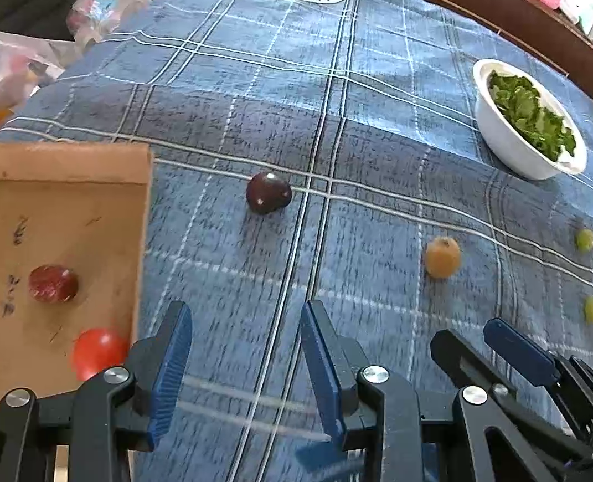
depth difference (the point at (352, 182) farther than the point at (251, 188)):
1.3 inches
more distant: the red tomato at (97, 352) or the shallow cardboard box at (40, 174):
the shallow cardboard box
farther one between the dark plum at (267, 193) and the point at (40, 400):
the dark plum at (267, 193)
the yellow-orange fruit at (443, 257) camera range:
8.3 inches
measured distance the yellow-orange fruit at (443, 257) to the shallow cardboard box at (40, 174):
11.2 inches
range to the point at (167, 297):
7.5 inches
